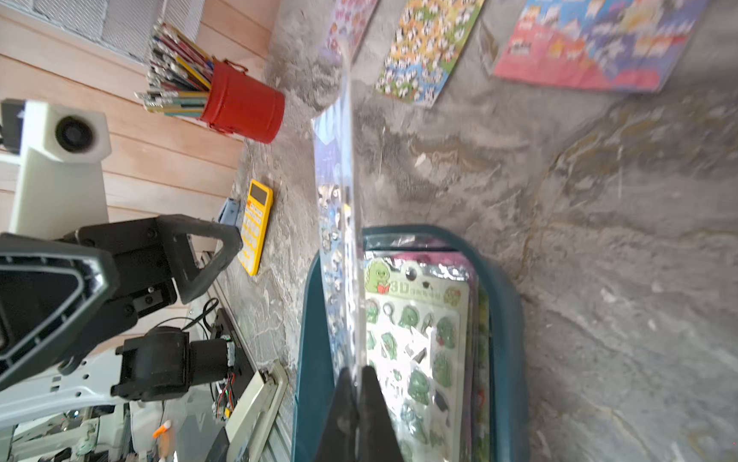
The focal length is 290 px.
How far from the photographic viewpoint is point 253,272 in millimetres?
476

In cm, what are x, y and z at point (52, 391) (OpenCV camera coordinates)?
(-37.7, 17.8, 33.5)

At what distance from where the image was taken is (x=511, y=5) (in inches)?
8.37

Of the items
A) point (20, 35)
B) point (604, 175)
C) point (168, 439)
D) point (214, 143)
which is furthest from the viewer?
point (168, 439)

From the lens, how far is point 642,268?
151mm

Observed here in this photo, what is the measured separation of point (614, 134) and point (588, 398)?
13.5 centimetres

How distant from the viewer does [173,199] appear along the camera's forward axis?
0.641 metres

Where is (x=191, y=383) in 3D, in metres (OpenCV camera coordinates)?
(-0.263, 0.209, 0.423)

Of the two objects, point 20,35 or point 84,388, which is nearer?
point 84,388

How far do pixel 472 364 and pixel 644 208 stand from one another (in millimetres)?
123

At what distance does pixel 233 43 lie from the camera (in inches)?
22.65

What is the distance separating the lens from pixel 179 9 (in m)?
0.476

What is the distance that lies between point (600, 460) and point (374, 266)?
166 millimetres

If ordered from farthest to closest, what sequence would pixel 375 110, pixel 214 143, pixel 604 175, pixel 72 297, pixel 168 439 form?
pixel 168 439 → pixel 214 143 → pixel 375 110 → pixel 604 175 → pixel 72 297

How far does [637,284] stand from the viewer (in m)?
0.152

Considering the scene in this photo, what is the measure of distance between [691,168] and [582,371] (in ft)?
0.356

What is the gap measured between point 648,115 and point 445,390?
0.187 metres

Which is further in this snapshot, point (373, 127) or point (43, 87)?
point (43, 87)

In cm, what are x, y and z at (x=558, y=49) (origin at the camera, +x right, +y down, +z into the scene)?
(12.3, -11.0, 18.7)

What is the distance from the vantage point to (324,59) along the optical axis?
0.404 meters

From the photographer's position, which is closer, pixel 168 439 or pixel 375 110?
pixel 375 110

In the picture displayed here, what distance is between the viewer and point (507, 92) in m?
0.209

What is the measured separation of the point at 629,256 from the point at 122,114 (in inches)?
29.35
